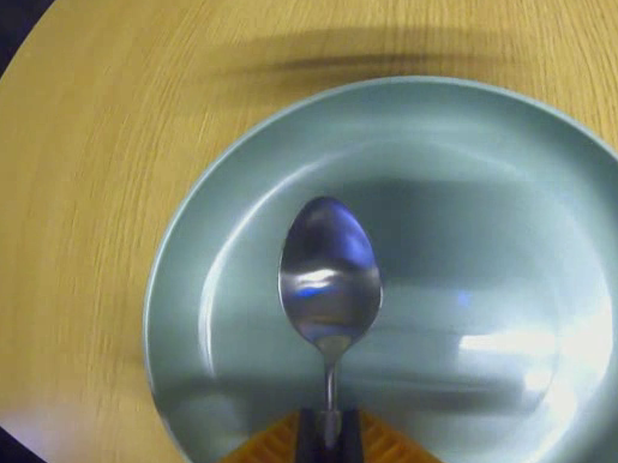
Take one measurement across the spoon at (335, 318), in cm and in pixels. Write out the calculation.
True size ≈ 3.1 cm
Opposite edges: (297, 330), (381, 305)
Apparent size = √((381 - 297)² + (330 - 305)²) = 88 px
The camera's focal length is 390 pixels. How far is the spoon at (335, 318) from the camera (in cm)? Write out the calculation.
Depth = focal length × true size / apparent size = 390 × 3.1 / 88 = 13.7 cm
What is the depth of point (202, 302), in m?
0.151
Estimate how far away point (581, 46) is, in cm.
13.6
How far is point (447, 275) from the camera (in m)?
0.140
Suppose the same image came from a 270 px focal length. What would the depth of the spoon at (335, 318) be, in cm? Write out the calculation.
Depth = focal length × true size / apparent size = 270 × 3.1 / 88 = 9.5 cm
